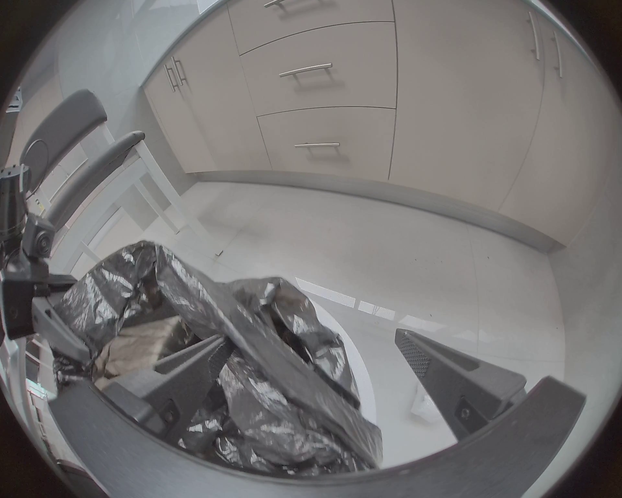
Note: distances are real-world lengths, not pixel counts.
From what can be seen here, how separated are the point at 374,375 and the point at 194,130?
1139 millimetres

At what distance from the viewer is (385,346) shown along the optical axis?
0.311 m

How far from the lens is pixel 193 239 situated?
63.5 cm

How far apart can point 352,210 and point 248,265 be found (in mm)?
403

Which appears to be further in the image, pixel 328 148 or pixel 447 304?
pixel 328 148

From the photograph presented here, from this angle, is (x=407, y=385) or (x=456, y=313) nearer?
(x=407, y=385)

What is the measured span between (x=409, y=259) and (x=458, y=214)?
30.1cm

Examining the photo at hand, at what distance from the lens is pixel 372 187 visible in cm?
58.0

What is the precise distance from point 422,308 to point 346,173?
0.460m

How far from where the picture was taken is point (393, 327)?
332mm

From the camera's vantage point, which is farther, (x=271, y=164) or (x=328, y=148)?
(x=271, y=164)

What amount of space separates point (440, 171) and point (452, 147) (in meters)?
0.077

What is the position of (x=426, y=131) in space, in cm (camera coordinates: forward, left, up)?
(31.9, -29.2, 29.5)

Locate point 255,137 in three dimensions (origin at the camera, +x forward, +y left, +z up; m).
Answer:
(0.551, 0.213, 0.421)

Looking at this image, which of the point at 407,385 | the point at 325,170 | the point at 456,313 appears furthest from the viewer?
the point at 325,170

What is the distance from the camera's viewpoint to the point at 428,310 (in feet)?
1.106

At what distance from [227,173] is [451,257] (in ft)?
3.655

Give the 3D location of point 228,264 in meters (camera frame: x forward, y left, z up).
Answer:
(0.517, 0.270, -0.053)

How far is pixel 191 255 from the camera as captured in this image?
0.575 meters

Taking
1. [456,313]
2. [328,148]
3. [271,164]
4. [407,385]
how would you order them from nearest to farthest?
[407,385] → [456,313] → [328,148] → [271,164]

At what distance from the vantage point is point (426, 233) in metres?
0.477

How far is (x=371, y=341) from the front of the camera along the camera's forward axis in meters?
0.324

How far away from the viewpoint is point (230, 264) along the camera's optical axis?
0.518 meters
